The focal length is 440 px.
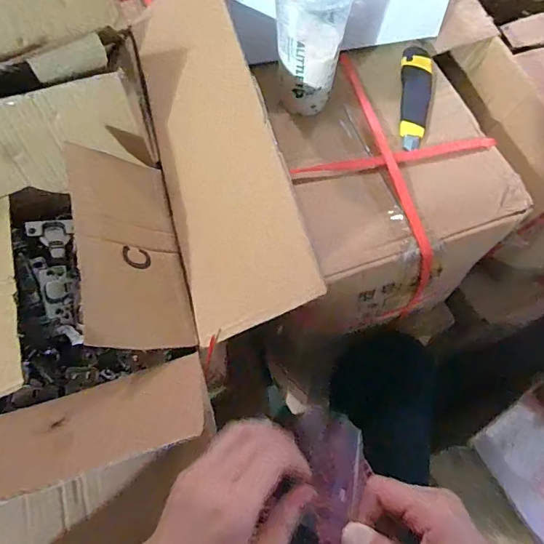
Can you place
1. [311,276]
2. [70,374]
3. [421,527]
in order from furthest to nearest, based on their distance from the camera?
1. [70,374]
2. [311,276]
3. [421,527]

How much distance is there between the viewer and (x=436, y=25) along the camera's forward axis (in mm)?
592

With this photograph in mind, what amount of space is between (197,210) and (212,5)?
0.807 ft

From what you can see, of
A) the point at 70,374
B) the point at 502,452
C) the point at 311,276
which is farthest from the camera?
the point at 502,452

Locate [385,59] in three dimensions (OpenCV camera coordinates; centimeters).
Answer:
(15.5, -29.2, 59.8)

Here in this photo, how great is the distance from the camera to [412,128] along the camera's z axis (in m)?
0.551

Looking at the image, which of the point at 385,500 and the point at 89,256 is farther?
the point at 89,256

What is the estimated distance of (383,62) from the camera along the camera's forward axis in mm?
597

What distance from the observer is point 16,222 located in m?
0.492

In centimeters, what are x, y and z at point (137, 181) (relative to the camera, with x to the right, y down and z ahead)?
(-15.0, -10.1, 48.7)

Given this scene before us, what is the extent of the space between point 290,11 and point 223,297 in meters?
0.298

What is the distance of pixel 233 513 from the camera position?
0.276 metres

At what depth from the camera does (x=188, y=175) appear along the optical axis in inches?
18.97

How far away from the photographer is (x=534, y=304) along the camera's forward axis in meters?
0.767

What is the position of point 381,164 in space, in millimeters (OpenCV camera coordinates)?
(133, -131, 529)

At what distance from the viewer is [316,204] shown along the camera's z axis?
50.6 cm

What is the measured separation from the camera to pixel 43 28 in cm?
58.6

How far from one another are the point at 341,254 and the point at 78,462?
1.047 feet

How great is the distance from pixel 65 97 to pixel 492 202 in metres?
0.478

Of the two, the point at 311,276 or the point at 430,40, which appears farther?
the point at 430,40

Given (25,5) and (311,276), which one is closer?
(311,276)

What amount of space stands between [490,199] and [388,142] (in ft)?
0.456

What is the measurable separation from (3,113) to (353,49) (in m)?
0.449
